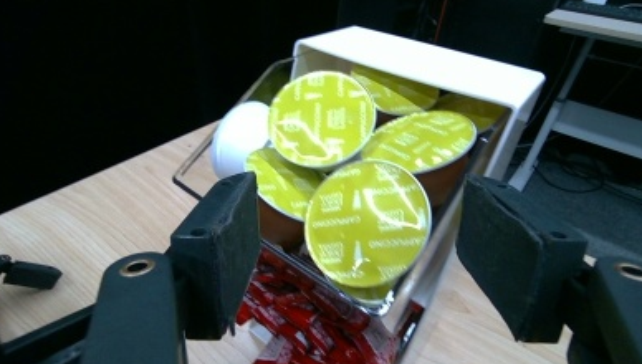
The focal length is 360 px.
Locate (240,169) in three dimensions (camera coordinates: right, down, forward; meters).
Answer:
(-0.041, -0.006, 0.184)

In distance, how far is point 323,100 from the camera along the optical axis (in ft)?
0.579

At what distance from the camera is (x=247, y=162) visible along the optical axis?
0.554 feet

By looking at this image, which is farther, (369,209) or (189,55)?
(189,55)

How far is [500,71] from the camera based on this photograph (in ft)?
0.664

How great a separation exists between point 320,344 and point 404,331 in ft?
0.179

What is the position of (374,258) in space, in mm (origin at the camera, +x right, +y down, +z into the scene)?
(21, 30, 137)

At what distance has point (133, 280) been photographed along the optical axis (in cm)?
6.4

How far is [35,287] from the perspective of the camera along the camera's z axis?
1.139ft

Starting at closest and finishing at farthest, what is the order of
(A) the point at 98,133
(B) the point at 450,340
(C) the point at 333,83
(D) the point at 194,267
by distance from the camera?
(D) the point at 194,267 → (C) the point at 333,83 → (B) the point at 450,340 → (A) the point at 98,133

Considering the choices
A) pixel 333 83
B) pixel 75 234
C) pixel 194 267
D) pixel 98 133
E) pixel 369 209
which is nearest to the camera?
pixel 194 267

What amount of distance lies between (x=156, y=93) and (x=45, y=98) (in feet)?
1.057

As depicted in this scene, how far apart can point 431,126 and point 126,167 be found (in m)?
0.486

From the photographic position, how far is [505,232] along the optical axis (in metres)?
0.080

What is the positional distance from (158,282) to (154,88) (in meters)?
1.388

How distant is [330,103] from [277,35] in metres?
1.473

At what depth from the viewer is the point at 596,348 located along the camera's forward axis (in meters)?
0.062

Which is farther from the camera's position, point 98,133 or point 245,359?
point 98,133

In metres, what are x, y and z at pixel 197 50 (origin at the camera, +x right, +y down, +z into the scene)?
(-0.449, -0.480, 1.323)

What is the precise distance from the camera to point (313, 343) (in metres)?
0.231

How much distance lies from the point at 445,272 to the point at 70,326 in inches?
7.32

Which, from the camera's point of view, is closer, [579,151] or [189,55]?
[189,55]

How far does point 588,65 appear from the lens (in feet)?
5.225
